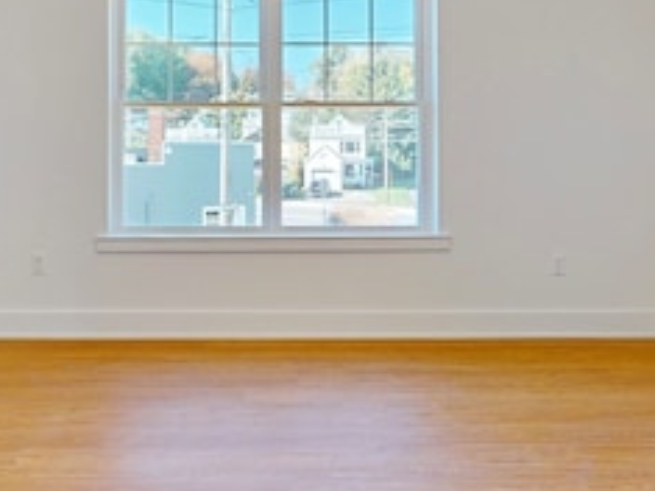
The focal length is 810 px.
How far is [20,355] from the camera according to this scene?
12.8 ft

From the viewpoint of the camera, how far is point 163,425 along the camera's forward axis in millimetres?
2991

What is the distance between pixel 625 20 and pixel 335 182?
5.84ft

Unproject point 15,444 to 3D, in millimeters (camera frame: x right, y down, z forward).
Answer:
(-1064, 672, 2727)

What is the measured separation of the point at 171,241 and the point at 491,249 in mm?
1729

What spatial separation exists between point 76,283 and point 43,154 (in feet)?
2.34

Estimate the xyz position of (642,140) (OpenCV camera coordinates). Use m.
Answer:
(1.67, -0.59, 4.66)

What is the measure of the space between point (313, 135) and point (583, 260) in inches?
62.9

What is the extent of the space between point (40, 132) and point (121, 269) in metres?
0.86

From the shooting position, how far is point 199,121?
4.43 meters

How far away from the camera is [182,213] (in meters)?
4.44

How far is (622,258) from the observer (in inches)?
185

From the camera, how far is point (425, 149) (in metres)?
4.60

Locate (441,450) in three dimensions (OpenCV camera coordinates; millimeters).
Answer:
(354, 660, 2861)

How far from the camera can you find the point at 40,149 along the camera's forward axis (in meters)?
4.17

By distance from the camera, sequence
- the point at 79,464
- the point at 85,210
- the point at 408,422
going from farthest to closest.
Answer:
the point at 85,210, the point at 408,422, the point at 79,464

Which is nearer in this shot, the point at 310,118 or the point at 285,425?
the point at 285,425

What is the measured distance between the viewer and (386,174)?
15.2 ft

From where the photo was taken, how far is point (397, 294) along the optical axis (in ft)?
14.9

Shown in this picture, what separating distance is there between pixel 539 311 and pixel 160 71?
95.8 inches

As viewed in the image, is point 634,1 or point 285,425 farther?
point 634,1

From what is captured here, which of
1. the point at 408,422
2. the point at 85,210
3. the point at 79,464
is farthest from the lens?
the point at 85,210

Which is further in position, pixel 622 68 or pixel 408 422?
pixel 622 68
